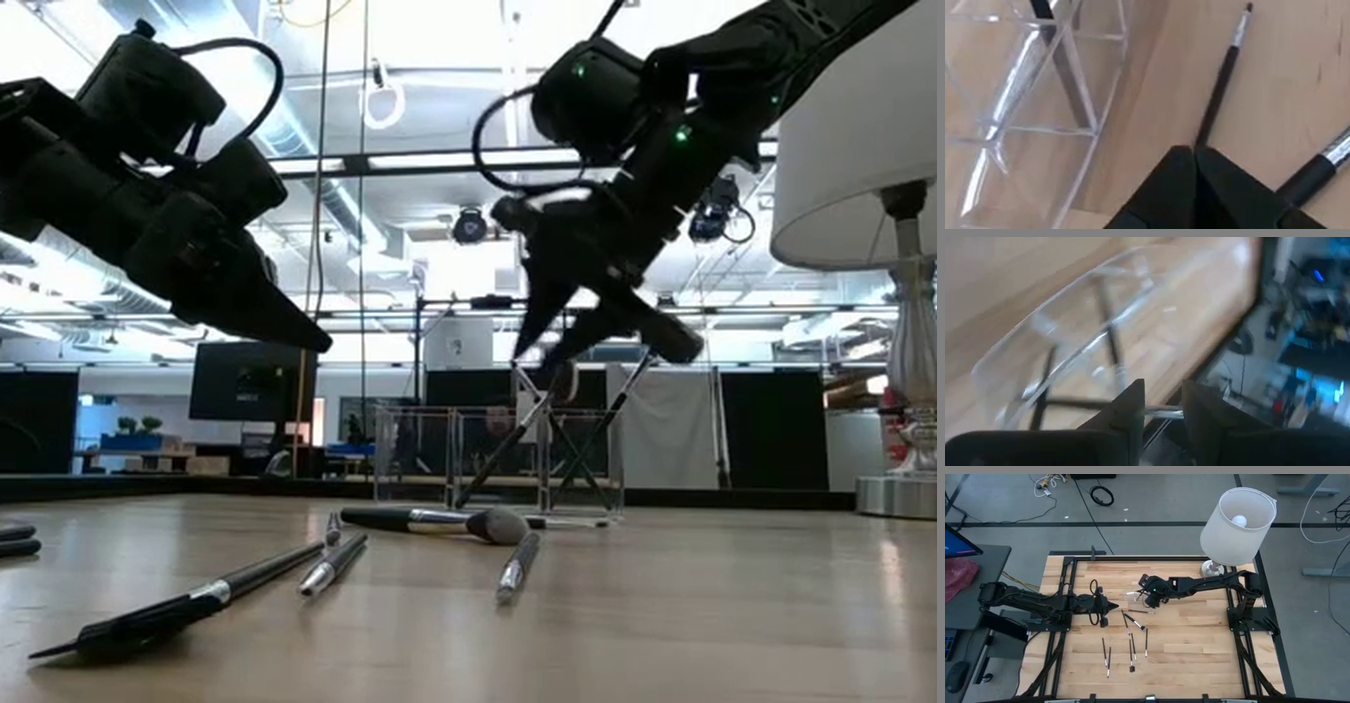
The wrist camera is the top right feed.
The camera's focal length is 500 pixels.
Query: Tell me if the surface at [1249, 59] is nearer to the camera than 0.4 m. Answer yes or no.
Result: Yes
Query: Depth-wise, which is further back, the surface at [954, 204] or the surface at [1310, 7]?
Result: The surface at [1310, 7]
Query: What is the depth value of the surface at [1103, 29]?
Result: 0.296 m
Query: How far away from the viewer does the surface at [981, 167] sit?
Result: 0.246 m
